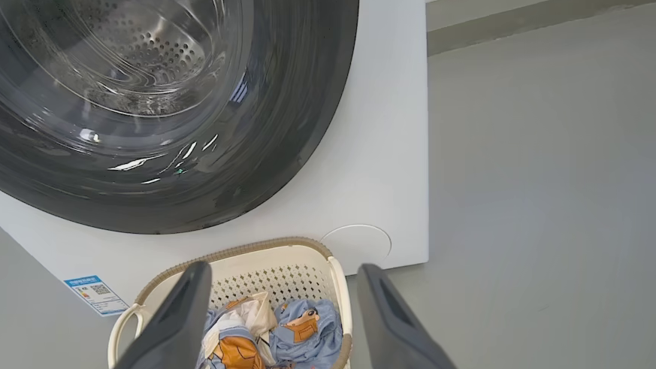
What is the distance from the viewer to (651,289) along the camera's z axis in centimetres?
47.4

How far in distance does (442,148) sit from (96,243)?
623mm

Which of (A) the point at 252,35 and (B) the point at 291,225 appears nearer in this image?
(A) the point at 252,35

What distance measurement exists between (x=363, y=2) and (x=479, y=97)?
615mm

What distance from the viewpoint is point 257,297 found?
0.470 m

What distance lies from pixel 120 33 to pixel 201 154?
152mm

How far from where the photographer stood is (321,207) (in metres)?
0.465

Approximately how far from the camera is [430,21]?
108.4 centimetres

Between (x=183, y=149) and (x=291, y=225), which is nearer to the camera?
(x=183, y=149)

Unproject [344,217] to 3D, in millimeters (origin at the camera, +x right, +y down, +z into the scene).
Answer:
(20, 43, 478)

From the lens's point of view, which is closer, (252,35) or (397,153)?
(252,35)

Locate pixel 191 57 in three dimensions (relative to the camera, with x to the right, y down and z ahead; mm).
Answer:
(-140, -131, 383)

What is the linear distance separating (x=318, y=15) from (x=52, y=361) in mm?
667

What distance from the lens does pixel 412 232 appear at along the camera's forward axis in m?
0.504

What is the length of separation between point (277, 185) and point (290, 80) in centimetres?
10.8

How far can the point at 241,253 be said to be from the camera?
1.601 ft

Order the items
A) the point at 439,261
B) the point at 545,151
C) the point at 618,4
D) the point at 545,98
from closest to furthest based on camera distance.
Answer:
the point at 439,261, the point at 545,151, the point at 545,98, the point at 618,4

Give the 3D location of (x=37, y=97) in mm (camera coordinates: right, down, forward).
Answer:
(-314, -97, 372)

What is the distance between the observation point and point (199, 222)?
41.4cm

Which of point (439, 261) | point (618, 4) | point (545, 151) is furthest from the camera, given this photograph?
point (618, 4)

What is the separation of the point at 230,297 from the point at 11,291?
57.4 centimetres

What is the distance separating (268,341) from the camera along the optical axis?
438 mm

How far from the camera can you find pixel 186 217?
0.409 metres
